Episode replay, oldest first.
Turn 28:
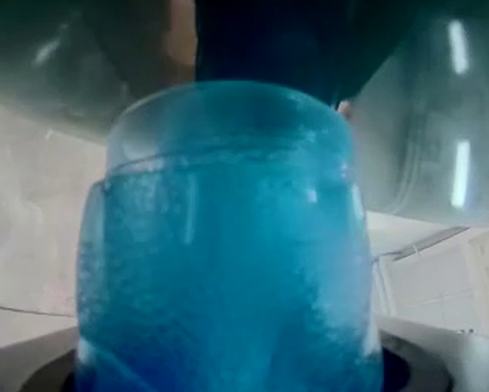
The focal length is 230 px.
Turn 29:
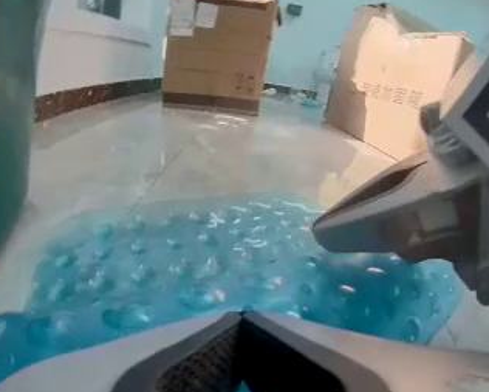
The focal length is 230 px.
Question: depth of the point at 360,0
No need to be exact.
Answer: 2.2 meters

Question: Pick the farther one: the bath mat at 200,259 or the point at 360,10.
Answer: The point at 360,10

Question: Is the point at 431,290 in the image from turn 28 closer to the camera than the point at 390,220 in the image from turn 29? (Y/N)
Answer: N

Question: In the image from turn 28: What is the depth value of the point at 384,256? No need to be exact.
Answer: 2.6 meters

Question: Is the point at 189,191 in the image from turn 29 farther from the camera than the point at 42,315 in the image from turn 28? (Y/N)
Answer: Y

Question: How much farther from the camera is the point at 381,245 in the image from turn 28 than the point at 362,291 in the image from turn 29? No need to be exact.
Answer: 1.9 meters

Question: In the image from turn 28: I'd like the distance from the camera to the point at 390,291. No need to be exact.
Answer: 2.8 meters

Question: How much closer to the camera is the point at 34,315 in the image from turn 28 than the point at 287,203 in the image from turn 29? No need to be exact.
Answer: 0.2 meters

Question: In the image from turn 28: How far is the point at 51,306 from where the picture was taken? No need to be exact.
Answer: 0.2 meters

